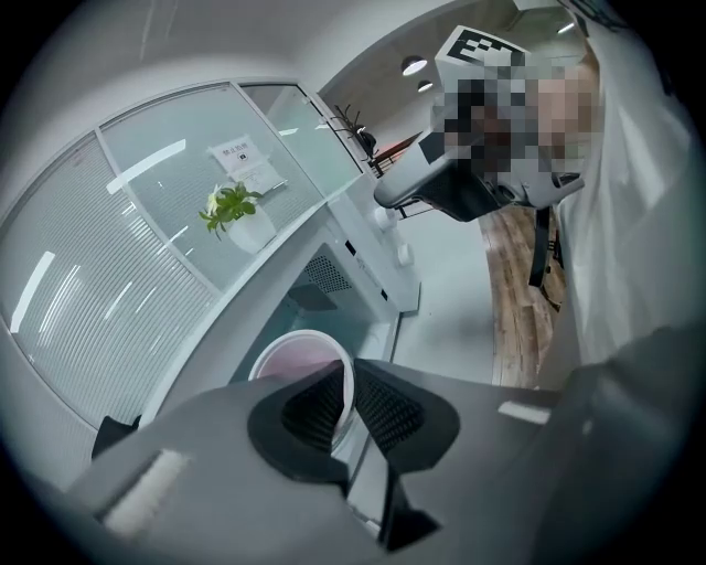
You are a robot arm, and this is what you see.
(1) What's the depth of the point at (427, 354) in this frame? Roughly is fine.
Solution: 25 cm
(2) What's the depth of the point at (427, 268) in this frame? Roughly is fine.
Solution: 38 cm
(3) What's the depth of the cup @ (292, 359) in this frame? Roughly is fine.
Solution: 12 cm
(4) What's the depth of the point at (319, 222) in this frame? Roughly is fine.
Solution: 19 cm
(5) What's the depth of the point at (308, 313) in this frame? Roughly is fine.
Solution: 37 cm
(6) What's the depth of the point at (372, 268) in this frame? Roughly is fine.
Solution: 25 cm
